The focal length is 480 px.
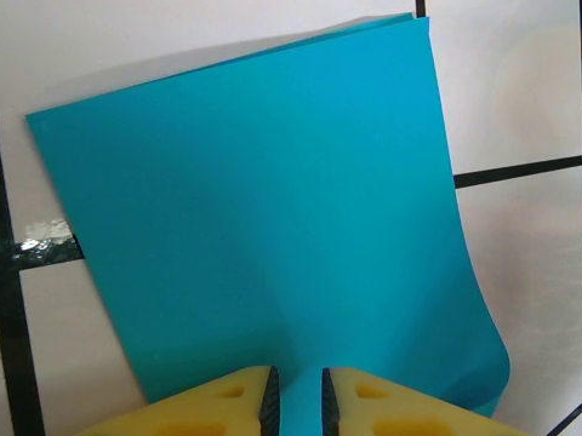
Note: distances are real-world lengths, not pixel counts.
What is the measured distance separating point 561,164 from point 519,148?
3.2 centimetres

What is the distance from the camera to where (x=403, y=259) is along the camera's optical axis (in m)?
0.121

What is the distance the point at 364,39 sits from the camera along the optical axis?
10.9cm

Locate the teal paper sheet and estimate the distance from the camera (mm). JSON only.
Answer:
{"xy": [258, 223], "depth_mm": 94}

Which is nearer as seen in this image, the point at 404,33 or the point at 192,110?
the point at 192,110

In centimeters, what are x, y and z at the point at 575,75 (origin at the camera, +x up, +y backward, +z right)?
(5.4, -17.8, 10.7)

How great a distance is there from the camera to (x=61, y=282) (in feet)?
0.239

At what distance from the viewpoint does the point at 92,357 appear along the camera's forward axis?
7.6cm

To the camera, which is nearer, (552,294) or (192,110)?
(192,110)

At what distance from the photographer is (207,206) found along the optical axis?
0.087 m

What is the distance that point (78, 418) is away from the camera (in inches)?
2.95

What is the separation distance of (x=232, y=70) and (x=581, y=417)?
19.8 centimetres

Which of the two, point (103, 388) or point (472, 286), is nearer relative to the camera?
point (103, 388)

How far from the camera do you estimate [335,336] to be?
0.107m

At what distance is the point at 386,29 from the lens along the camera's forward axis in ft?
0.371

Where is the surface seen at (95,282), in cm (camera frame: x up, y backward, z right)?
(-1.0, -7.6, -3.1)

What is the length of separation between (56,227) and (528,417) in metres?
0.165

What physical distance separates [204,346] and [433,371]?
0.071 meters
